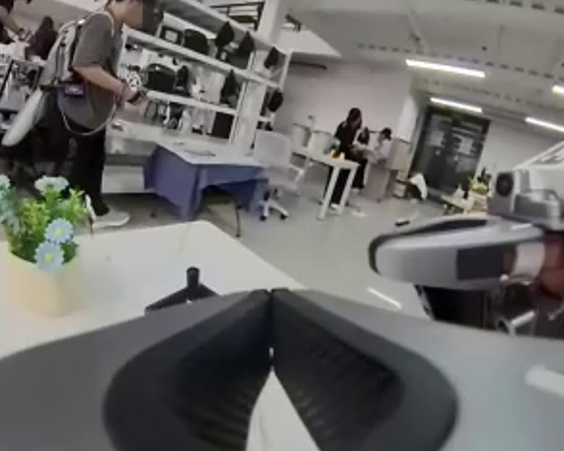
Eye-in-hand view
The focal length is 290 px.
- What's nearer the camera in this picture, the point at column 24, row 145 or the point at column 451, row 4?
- the point at column 24, row 145
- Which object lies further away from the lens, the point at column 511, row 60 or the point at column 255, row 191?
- the point at column 511, row 60
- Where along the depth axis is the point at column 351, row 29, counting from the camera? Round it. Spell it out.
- thirteen feet
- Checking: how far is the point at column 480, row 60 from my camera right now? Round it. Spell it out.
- twelve feet
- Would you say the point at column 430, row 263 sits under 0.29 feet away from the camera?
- no
